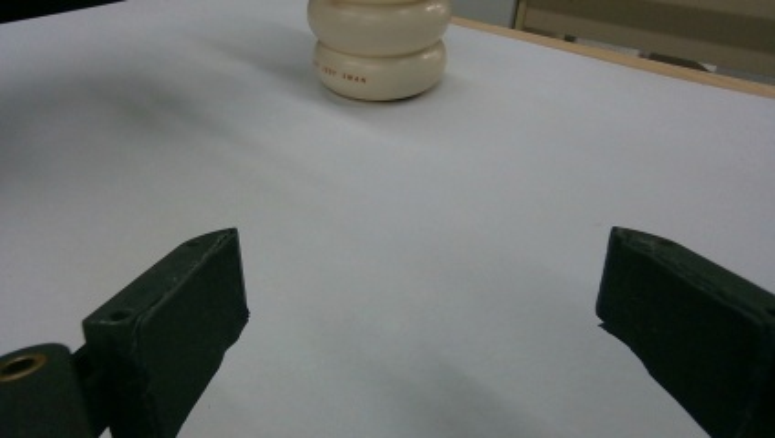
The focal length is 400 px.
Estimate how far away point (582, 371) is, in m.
0.14
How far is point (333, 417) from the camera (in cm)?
12.9
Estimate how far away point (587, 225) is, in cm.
19.7
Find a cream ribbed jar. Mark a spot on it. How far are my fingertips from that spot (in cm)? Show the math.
Where the fingertips would meet: at (418, 241), depth ≈ 11.2 cm
Cream ribbed jar: at (381, 52), depth ≈ 26.2 cm
Ahead = object depth - fingertip depth = 26.2 - 11.2 = 15.0 cm
Right of the fingertips ≈ -1.3 cm
Down from the fingertips ≈ -11.7 cm
Straight-line distance = √(ahead² + right² + down²) = √(15.0² + (-1.3)² + (-11.7)²) = 19.1 cm
